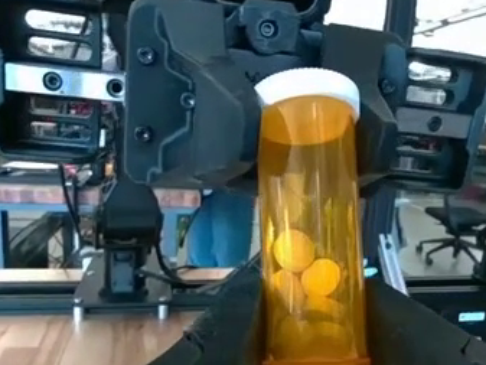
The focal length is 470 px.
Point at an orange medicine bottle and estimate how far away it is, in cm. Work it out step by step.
Pixel: (313, 230)
Opposite edges: (260, 222), (358, 219)
Size in the image = sqrt((358 - 260)^2 + (222 - 219)^2) = 98 px
True size ≈ 2.1 cm
Depth = focal length * true size / size in the image = 470 * 2.1 / 98 = 10.1 cm
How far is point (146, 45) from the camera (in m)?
0.156
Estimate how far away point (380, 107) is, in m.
0.132
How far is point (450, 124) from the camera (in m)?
0.175
